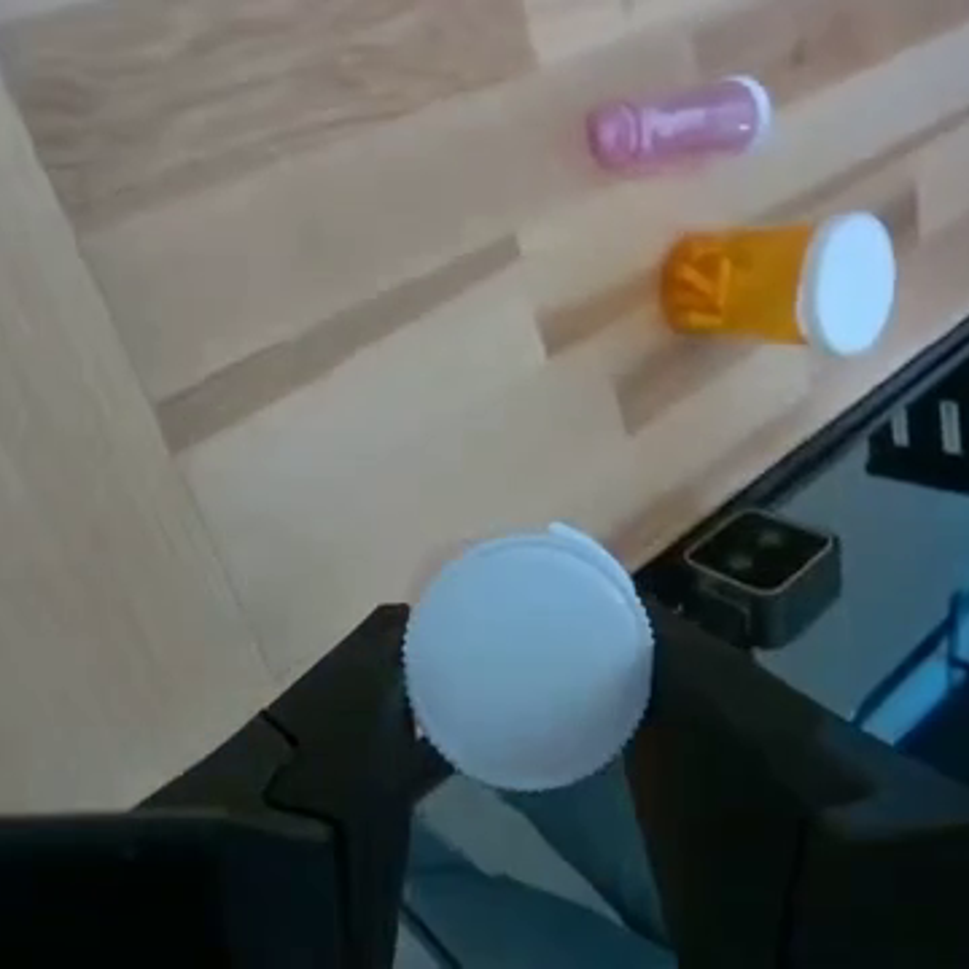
Looking at this image, is the pink-bodied bottle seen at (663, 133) narrow enough for a gripper whose fingers open to 9 mm?
No
In which horizontal direction must the pink-bodied bottle be translated to be centred in the frame?
left
